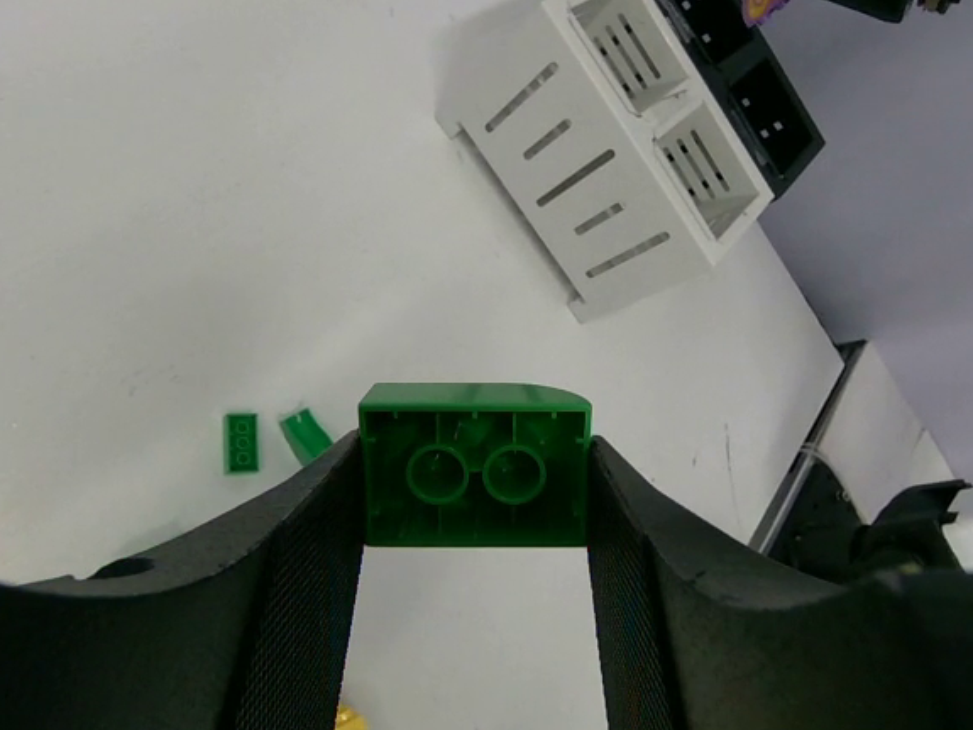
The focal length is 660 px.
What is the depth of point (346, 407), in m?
0.394
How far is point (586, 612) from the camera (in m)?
0.458
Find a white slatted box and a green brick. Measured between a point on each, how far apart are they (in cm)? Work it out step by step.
White slatted box: at (591, 112), depth ≈ 40.1 cm
Green brick: at (241, 425), depth ≈ 35.1 cm
Difference across the image ≈ 26.7 cm
Depth difference = 40.1 - 35.1 = 5.0 cm
Distance = sqrt(difference across the image^2 + depth difference^2) = sqrt(26.7^2 + 5.0^2) = 27.2 cm
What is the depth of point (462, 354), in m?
0.448
